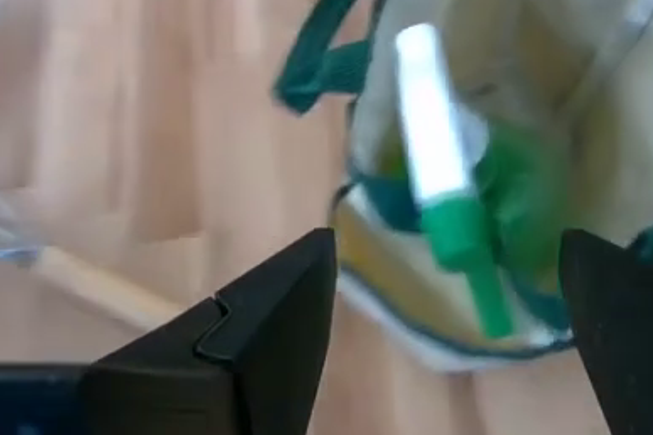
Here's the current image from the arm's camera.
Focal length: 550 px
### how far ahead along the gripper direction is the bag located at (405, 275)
It's 7.7 cm.

